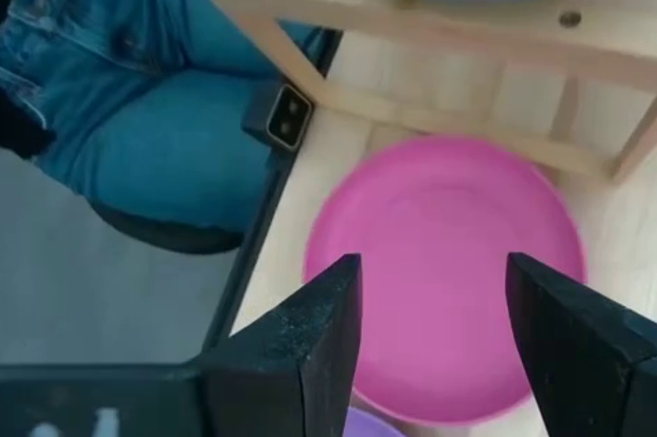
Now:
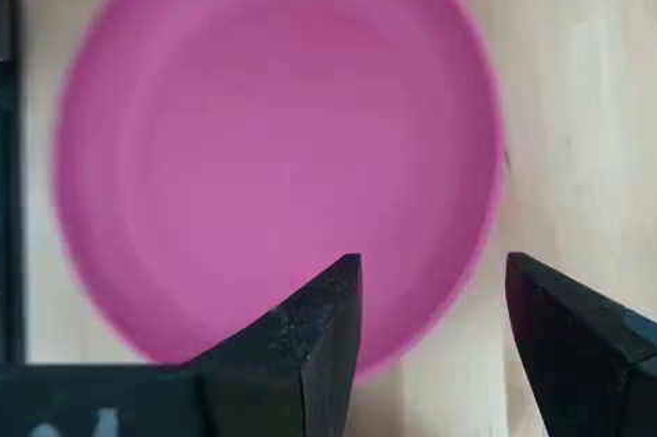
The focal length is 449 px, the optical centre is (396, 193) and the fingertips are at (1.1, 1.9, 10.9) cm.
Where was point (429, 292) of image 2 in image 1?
[510, 395]
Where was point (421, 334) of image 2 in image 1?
[492, 417]
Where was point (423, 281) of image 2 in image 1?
[506, 387]
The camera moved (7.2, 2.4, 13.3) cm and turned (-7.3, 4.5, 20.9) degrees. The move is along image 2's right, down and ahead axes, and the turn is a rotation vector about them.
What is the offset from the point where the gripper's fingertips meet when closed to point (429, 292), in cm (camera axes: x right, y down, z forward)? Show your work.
In image 1: (510, 395)
Lens distortion: small
Corrected for the turn = (510, 395) rotated by (7.3, -4.5, -20.9) degrees = (520, 284)
Shift in x = 520 - 429 = 91 px
Pixels from centre = 520 - 396 = 124 px
Depth = (focal length · move right - pixels from centre · move ahead) / shift = (449 · 7.2 - 124 · 13.3) / 91 = (3232.8 - 1649.2) / 91 = 1583.6 / 91 = 17.4 cm
Right of the camera = (x - centre x) · depth / focal length = (429 - 396) · 17.4 / 449 = 1.3 cm
Down from the camera = (y - centre y) · depth / focal length = (292 - 193) · 17.4 / 449 = 3.8 cm
Offset = (right, down, depth) - fingertips = (1.3, 3.8, 17.4) - (1.1, 1.9, 10.9) = (0.2, 1.9, 6.5) cm
Would the fingertips close on that exact spot? no
